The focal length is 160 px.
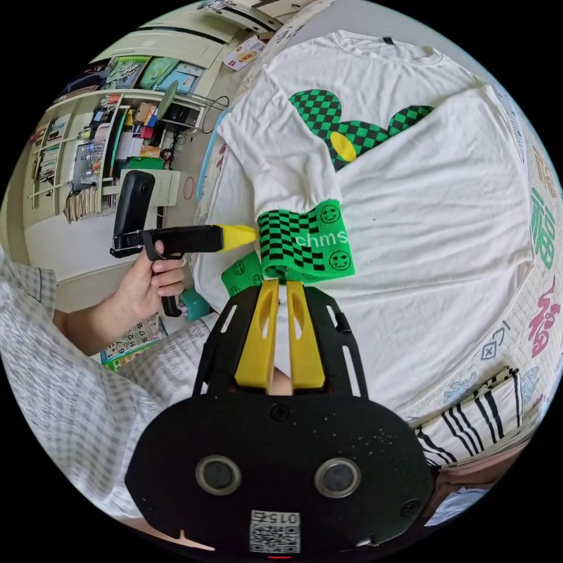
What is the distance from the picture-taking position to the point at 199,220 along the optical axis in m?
0.364

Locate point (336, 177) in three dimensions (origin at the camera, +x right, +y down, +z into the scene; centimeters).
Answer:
(5.9, -11.7, 15.2)

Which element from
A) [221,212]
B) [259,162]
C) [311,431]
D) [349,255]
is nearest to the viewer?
[311,431]

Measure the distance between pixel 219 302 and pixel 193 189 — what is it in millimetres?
1258

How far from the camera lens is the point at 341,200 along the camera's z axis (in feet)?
0.504

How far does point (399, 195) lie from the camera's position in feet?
0.409

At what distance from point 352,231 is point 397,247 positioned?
0.163 ft

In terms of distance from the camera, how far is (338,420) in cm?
4.1

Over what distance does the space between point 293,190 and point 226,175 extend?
0.553ft

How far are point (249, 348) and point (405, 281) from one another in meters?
0.161

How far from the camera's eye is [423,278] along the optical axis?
0.131 meters

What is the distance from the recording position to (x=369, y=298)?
0.165m

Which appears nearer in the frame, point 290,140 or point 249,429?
point 249,429

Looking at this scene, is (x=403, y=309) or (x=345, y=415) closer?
(x=345, y=415)

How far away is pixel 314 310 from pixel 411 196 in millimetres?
150

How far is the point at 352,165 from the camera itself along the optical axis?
14.3 cm

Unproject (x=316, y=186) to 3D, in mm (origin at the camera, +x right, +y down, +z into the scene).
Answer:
(37, -110, 161)

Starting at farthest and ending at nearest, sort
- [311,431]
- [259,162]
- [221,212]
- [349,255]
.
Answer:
1. [221,212]
2. [259,162]
3. [349,255]
4. [311,431]

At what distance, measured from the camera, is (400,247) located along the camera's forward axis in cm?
13.8

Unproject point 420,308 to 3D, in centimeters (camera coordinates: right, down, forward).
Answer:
(14.7, 2.4, 13.9)

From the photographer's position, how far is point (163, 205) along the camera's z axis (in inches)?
50.67

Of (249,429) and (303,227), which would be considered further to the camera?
(303,227)

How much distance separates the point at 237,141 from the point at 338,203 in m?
0.231
